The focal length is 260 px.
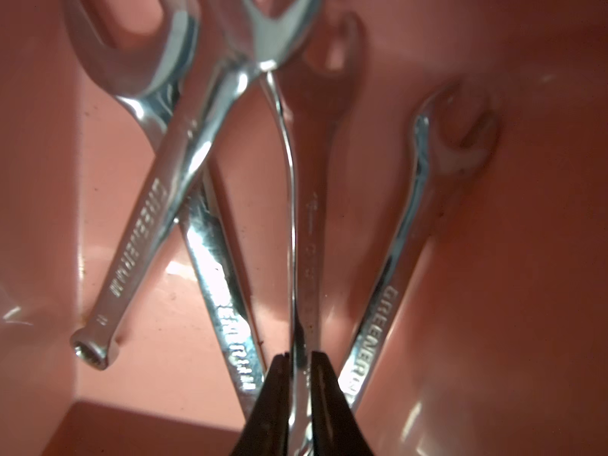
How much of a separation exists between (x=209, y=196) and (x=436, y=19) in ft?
0.28

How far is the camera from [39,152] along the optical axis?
75mm

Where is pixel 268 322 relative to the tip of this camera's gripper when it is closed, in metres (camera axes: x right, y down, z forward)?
(-0.013, -0.011, 0.017)

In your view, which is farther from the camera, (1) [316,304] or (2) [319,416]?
(1) [316,304]

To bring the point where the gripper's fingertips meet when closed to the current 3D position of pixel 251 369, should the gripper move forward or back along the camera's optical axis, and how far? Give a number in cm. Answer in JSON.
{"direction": "forward", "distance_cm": 2.0}

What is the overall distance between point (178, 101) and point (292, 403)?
0.356ft

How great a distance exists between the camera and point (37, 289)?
0.298ft

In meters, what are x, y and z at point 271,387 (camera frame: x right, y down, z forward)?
(-0.010, 0.044, 0.077)

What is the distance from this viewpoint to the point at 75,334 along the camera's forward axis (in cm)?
10.8

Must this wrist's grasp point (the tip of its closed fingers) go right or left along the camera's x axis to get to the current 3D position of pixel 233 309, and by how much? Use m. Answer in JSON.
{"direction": "left", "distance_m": 0.027}

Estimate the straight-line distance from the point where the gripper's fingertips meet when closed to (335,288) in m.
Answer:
0.03

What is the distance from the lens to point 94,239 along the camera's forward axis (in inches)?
3.75

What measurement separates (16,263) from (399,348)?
14.0 centimetres

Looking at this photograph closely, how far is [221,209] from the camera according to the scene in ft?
0.31

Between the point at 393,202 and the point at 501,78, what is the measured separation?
1.84 inches

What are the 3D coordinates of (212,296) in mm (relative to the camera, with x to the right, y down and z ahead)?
(-37, 26, 103)

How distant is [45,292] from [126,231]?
0.127 ft

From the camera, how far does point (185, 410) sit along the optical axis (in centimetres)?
13.1

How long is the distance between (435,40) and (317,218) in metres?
0.06

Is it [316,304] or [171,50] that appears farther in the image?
[316,304]

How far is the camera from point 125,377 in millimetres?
122

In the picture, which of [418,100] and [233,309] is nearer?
[418,100]

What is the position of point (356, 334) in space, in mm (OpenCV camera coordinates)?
(22, 43, 112)

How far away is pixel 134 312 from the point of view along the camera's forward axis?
0.11m

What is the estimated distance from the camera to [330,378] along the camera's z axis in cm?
8.1
